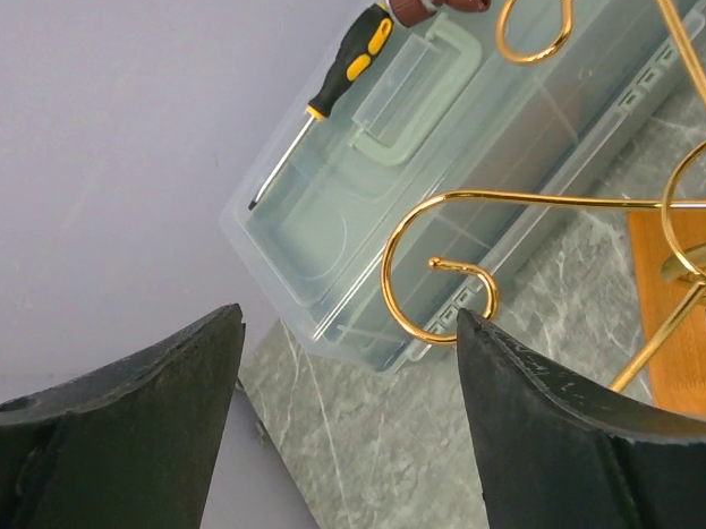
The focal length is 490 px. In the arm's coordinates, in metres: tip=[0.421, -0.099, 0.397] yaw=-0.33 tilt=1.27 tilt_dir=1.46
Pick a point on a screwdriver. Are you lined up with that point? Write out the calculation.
Screwdriver: pixel (325, 93)
Spot straight below the gripper: (602, 385)
Gap right in the image ~ -0.137 m
Gap up in the image ~ 0.223 m
Image right, in the arm's axes = (cos(yaw), sin(yaw)) = (cos(-0.33), sin(-0.33)) = (0.946, -0.324)
Image up, in the arm's axes = (-sin(yaw), cos(yaw)) = (0.324, 0.946)
Move = gap right * image right + gap up * image up = -0.137 * (0.946, -0.324) + 0.223 * (0.324, 0.946) = (-0.057, 0.255) m
Target = tip + move = (0.421, -0.099) + (-0.057, 0.255) = (0.364, 0.156) m
Distance to move = sqrt((-0.057)**2 + 0.255**2) = 0.261 m
Lined up (within 0.02 m)? 0.261 >= 0.02, so no
